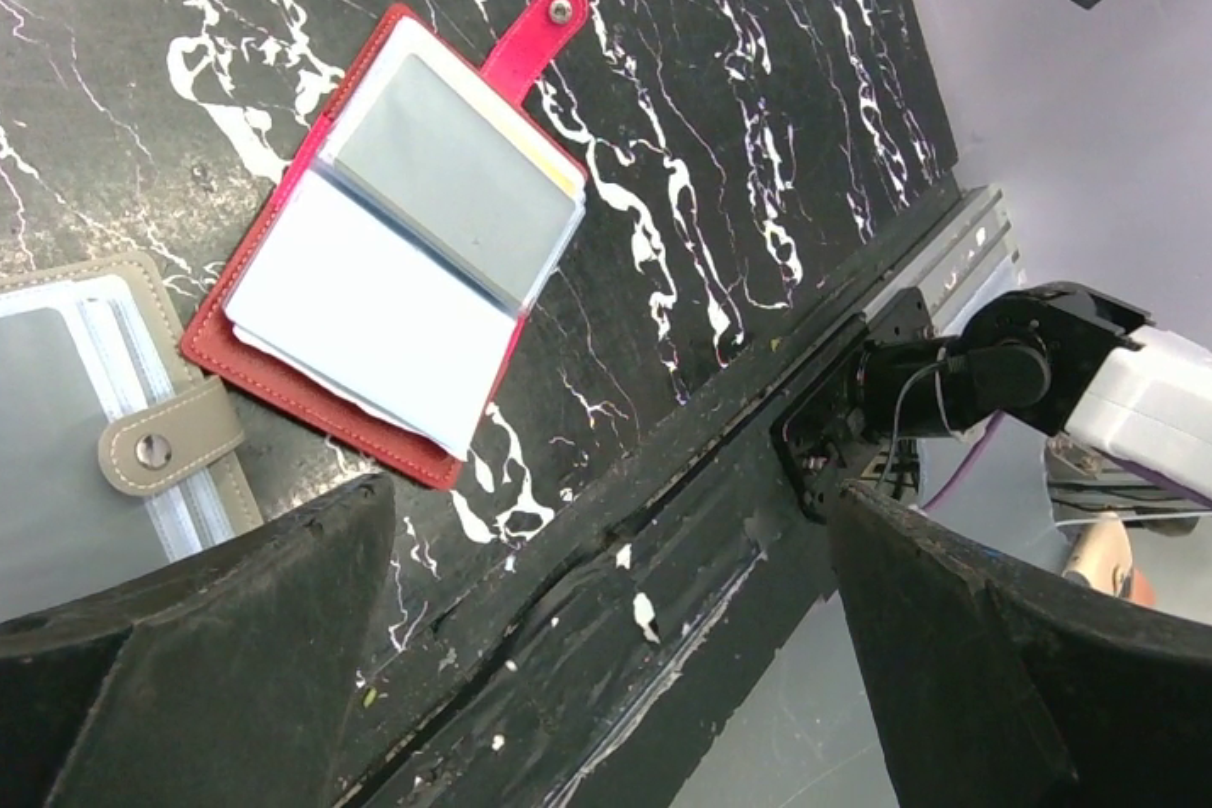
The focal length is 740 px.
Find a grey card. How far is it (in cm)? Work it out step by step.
Pixel: (430, 162)
Opposite edges: (371, 111), (554, 254)
Apparent size = √((554 − 371)² + (254 − 111)²) = 232 px
Physical size ≈ 8.5 cm
Distance = focal length × physical size ÷ apparent size = 740 × 8.5 ÷ 232 = 27.1 cm
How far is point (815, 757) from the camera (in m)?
0.432
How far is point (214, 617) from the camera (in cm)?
8.4
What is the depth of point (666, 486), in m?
0.367
